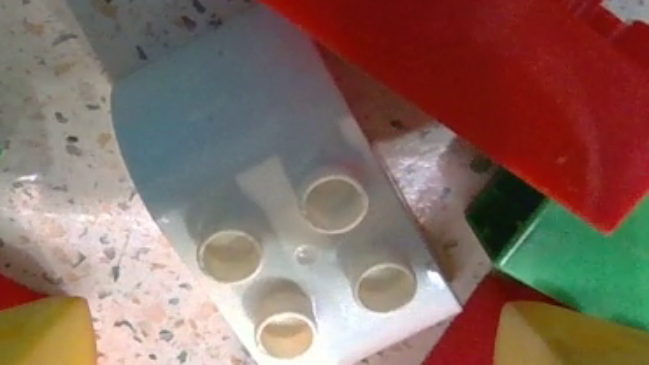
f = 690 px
### Keeping the white brick @ (276, 220) where it is, which way must the long red brick @ (453, 25) be moved to reach it, right or left?
left

### On screen, is the white brick @ (276, 220) positioned down or up compared with the long red brick @ (453, 25)?
down

